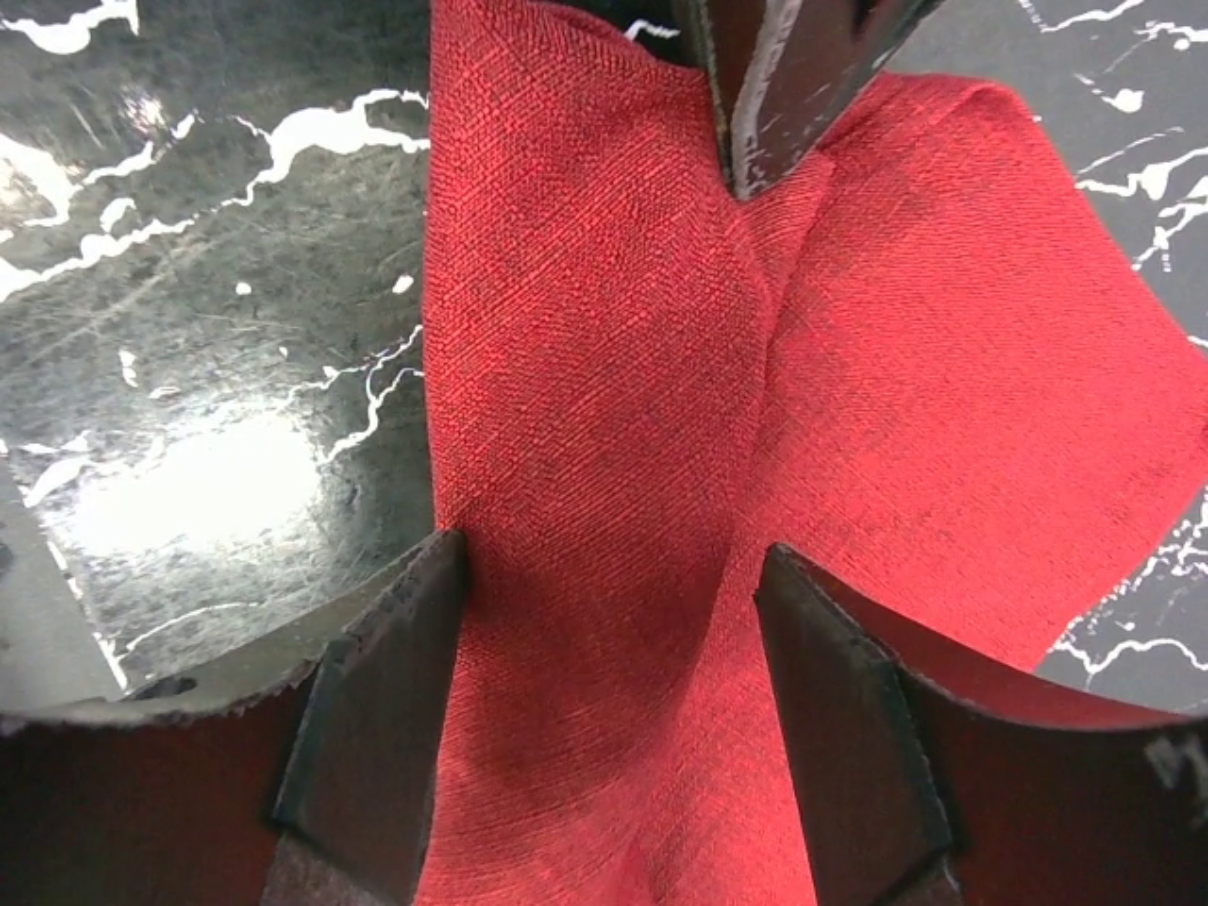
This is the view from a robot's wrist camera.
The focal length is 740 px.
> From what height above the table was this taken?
159 mm
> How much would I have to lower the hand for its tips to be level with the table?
21 mm
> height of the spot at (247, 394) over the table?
0 mm
